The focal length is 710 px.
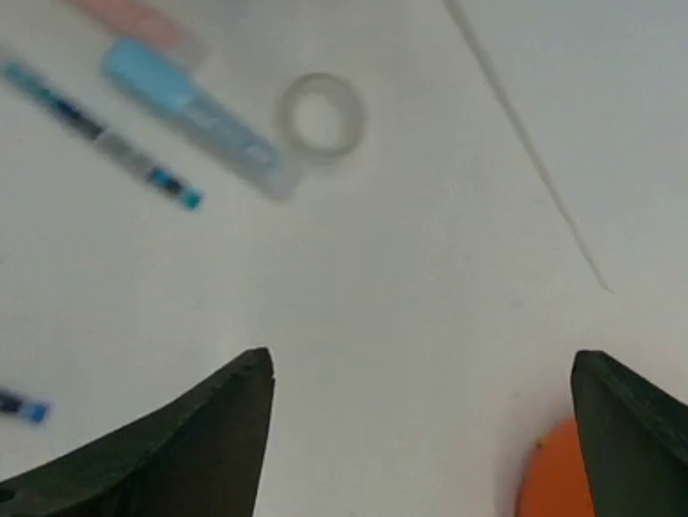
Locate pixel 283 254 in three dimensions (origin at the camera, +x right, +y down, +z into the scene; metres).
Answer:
(-0.033, -0.002, 0.405)

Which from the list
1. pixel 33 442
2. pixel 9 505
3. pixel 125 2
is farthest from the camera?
pixel 125 2

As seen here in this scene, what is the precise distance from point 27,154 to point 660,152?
425mm

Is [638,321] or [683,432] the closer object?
[683,432]

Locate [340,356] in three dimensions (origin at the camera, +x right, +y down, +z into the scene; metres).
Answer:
(-0.001, 0.057, 0.411)

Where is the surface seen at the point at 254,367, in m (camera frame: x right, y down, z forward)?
(-0.017, 0.021, 0.138)

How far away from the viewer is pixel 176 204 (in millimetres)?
389

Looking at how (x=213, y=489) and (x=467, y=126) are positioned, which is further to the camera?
(x=467, y=126)

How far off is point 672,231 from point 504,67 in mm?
183

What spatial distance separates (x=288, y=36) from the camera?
1.383 ft

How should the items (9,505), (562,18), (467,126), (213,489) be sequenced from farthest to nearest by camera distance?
(562,18) > (467,126) > (213,489) > (9,505)

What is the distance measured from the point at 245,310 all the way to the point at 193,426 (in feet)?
0.960

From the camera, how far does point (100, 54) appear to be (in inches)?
15.14

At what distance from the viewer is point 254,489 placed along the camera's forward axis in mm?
136

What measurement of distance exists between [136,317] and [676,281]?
380 mm

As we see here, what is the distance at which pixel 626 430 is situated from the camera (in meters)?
0.105

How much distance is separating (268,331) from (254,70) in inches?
5.87

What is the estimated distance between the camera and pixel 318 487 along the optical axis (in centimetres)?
39.7

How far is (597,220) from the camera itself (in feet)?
1.596

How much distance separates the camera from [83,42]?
15.04 inches

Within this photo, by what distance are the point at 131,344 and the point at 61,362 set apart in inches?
1.29

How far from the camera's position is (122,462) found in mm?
91

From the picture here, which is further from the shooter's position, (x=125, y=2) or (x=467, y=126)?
(x=467, y=126)
